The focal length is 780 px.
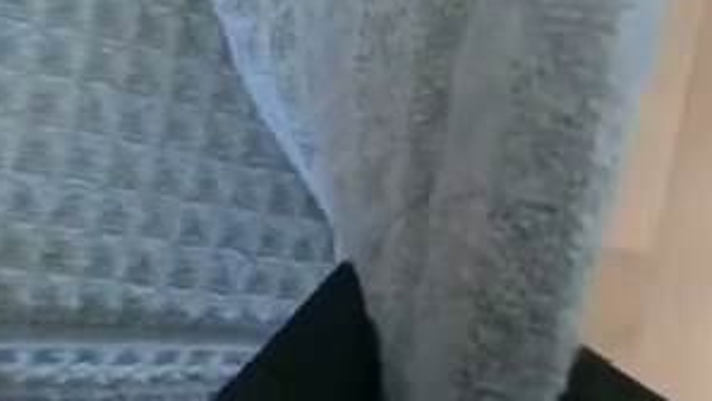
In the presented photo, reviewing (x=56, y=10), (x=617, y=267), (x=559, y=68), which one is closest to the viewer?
(x=559, y=68)

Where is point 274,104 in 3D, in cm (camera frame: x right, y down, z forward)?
(-1.4, -1.6, 12.9)

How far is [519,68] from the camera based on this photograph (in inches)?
2.78

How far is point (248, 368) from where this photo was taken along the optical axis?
7.6 centimetres

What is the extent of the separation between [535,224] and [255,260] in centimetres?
8.3

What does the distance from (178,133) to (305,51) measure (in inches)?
1.33

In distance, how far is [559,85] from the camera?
69 millimetres

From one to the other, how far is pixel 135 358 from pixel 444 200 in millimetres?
80

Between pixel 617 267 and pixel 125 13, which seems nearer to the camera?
pixel 125 13

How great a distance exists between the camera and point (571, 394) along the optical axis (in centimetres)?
7.3

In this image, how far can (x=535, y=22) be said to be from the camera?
0.070 meters

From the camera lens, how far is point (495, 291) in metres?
0.072

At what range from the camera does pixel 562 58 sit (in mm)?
69

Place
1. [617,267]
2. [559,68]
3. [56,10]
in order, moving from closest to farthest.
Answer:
[559,68] → [56,10] → [617,267]

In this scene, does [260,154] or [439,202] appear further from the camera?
[260,154]

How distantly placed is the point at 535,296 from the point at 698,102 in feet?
0.496

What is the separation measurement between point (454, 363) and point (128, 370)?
3.16 inches

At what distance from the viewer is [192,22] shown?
133mm

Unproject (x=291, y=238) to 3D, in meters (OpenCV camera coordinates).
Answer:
(-0.012, 0.007, 0.147)

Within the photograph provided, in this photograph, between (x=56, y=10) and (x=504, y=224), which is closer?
(x=504, y=224)

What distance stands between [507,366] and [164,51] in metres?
0.086

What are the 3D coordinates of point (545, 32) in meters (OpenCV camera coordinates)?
(0.017, -0.015, 0.069)

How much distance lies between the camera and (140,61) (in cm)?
13.0
